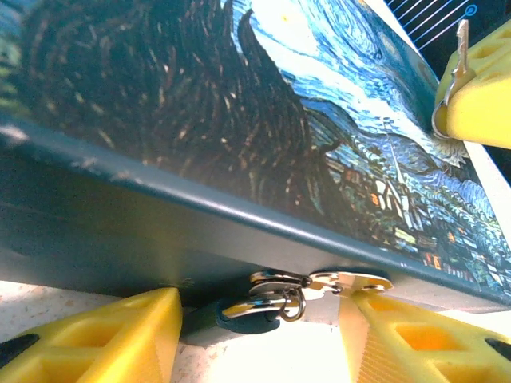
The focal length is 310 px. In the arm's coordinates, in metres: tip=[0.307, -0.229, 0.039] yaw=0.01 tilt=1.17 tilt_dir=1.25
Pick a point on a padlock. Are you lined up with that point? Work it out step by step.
Padlock: at (267, 299)
Where the gripper would land if lowered vertically: (259, 305)
Error right in the picture ~ -0.006 m, after correcting for the viewing angle (in raw pixels, the point is right of the landing spot)
Error up in the picture ~ -0.001 m
Picture right, in the arm's axes = (cos(yaw), sin(yaw)) = (cos(0.01), sin(0.01)) = (1.000, 0.010)
Picture up, in the arm's axes = (-sin(yaw), cos(yaw)) = (-0.010, 1.000)
Move = error right * picture right + error up * picture up = -0.006 * (1.000, 0.010) + (-0.001) * (-0.010, 1.000) = (-0.006, -0.001) m
Target = tip + move = (0.307, -0.229) + (-0.006, -0.001) = (0.301, -0.230) m
Distance to move = sqrt((-0.006)**2 + (-0.001)**2) = 0.006 m
Lined up (within 0.02 m)? 0.006 < 0.02, so yes
